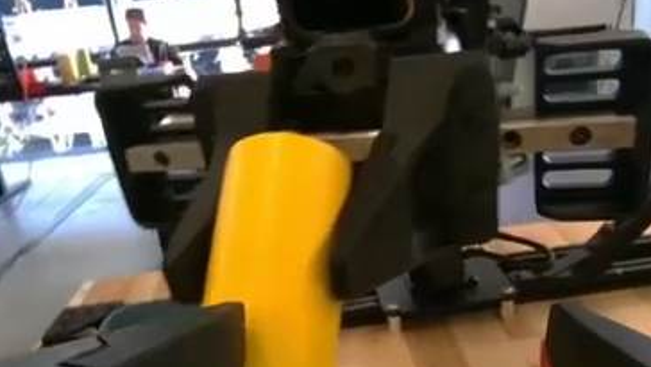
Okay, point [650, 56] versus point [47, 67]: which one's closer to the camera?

point [650, 56]

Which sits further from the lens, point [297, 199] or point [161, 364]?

point [297, 199]

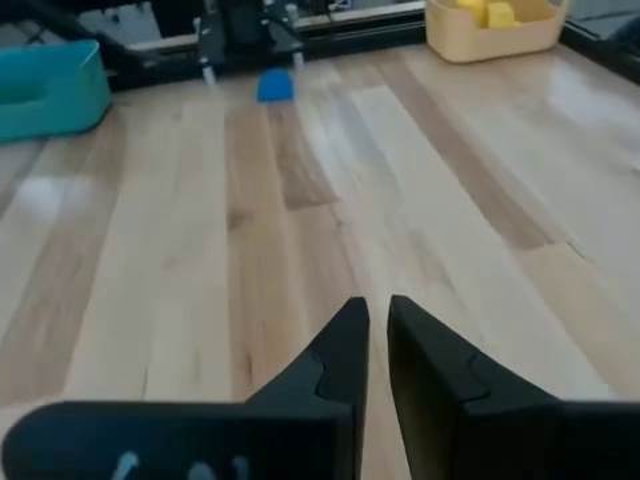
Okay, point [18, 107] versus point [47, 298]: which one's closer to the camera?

point [47, 298]

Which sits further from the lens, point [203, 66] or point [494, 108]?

point [203, 66]

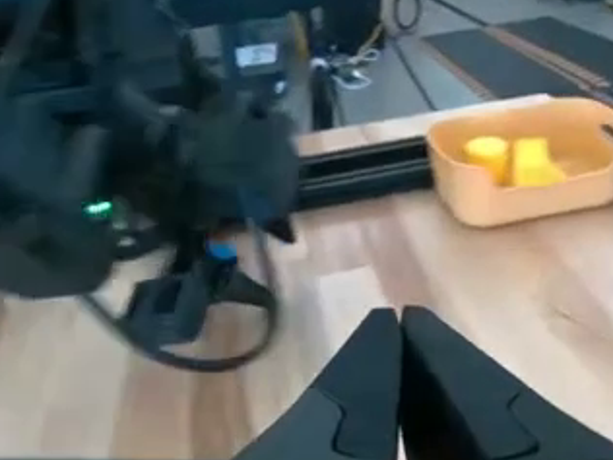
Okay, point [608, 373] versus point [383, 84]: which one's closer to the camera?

point [608, 373]

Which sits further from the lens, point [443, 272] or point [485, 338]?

point [443, 272]

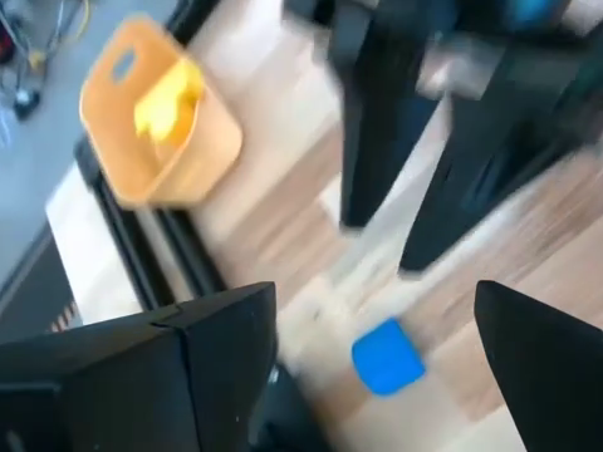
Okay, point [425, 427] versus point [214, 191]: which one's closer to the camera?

point [425, 427]

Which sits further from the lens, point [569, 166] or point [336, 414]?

point [336, 414]

